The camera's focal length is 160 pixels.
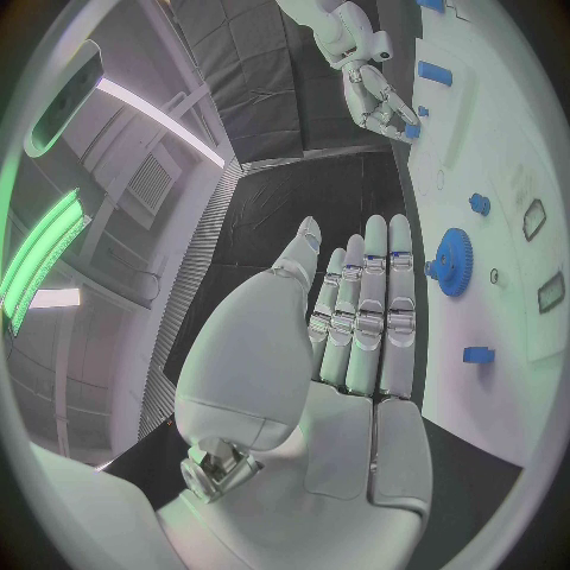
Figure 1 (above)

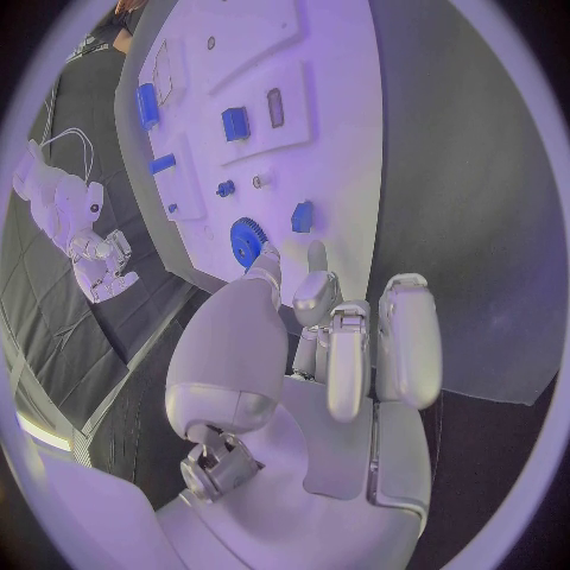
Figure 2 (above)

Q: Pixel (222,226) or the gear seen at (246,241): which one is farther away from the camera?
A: The farther one is pixel (222,226).
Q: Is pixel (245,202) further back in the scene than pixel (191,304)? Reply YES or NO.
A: NO
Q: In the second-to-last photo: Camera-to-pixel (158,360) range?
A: Approximately 1.169 m.
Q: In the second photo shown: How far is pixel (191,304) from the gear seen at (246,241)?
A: My estimate is 1.105 m.
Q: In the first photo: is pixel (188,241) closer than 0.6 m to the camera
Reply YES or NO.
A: NO
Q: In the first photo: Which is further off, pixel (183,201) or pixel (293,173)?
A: Pixel (183,201), by depth.
